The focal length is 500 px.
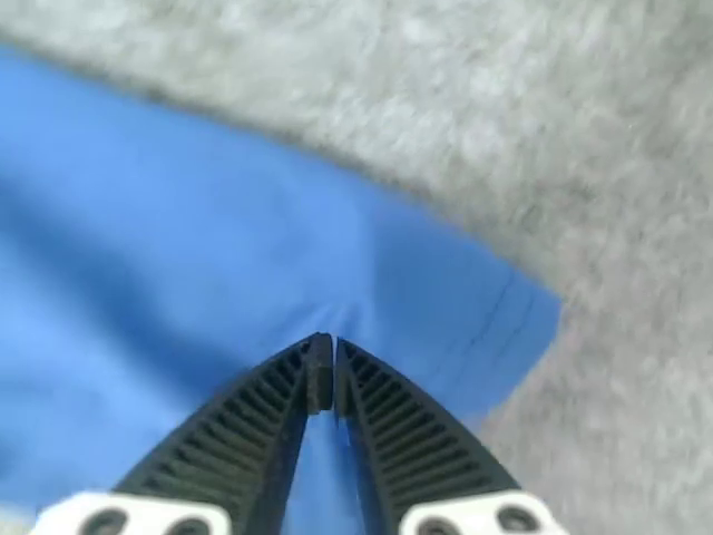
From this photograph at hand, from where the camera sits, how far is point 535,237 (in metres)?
0.150

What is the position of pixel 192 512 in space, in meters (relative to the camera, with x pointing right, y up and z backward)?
(-0.025, -0.035, -0.072)

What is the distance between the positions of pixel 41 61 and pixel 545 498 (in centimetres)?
20.8

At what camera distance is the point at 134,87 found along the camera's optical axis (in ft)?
0.431

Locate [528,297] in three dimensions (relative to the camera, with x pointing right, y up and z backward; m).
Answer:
(0.049, -0.009, -0.152)

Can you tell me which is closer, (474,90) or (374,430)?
(374,430)

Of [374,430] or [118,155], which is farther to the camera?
[118,155]

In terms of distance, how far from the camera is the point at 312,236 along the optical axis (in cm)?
14.0

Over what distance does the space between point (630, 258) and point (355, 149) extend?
0.294 feet

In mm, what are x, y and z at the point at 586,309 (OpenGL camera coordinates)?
(69, -13, -159)

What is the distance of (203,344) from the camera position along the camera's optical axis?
0.149m

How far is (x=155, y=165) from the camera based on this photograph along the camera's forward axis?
135mm

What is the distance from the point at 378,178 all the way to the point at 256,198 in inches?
1.34

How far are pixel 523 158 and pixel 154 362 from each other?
0.122 meters

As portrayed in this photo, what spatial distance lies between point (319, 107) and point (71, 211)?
0.071 metres

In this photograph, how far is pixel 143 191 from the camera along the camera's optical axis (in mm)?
134

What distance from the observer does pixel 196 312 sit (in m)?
0.146

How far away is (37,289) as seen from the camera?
13.9 cm

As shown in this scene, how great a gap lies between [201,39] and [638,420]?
0.598 feet

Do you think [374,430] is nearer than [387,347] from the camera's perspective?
Yes

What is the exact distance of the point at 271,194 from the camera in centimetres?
13.6
